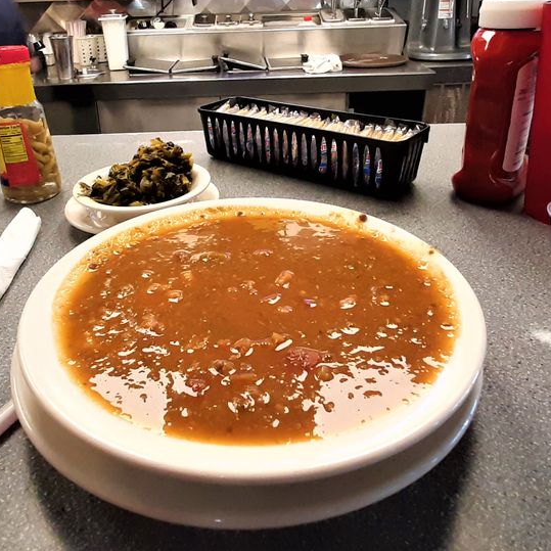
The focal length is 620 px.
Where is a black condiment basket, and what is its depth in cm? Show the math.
Location: (315, 147)
Opposite edges: (202, 127), (417, 166)
Apparent size = √((417 − 202)² + (166 − 127)²) = 219 px
True size ≈ 20.2 cm
Distance from the camera = focal length × true size ÷ apparent size = 620 × 20.2 ÷ 219 = 57.2 cm
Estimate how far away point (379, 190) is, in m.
0.559
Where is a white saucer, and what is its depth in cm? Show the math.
Location: (231, 496)
Opposite edges: (31, 441), (440, 460)
Apparent size = √((440 − 31)² + (460 − 441)²) = 409 px
True size ≈ 17.2 cm
Distance from the camera = focal length × true size ÷ apparent size = 620 × 17.2 ÷ 409 = 26.1 cm
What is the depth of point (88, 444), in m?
0.266
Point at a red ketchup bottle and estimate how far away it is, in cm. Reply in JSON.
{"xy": [500, 100], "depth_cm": 51.0}
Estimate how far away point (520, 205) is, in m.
0.545
